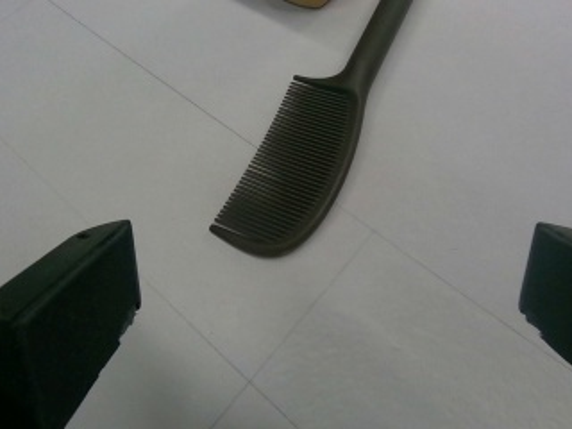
> Depth reading at the dark comb at <294, 176>? Round it.
That's 0.21 m.
> For this image, determine the depth of the spot at <444, 288>. Round it.
0.18 m from the camera.
> If I'm looking through this camera, how far away is the spot at <61, 159>? Round it.
I'd say 0.23 m.
> Report the depth value at the spot at <238, 199>. Round it.
It's 0.21 m away.
> Let me know the depth of the spot at <227, 93>. Round it.
Estimated at 0.24 m.
> distance from camera to the spot at <138, 353>? Round it.
0.18 m from the camera.
